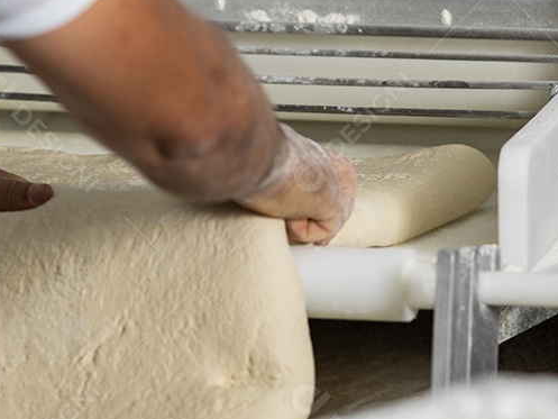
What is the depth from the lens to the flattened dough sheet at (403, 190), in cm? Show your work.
Opposite edges: (331, 244), (493, 166)
Real span across the line of sight ≈ 16.8 cm
Span in pixels = sqrt((493 - 331)^2 + (244 - 166)^2) = 180 px
Focal length ≈ 2720 px
Distance = focal length * real span / span in pixels = 2720 * 16.8 / 180 = 253.9 cm
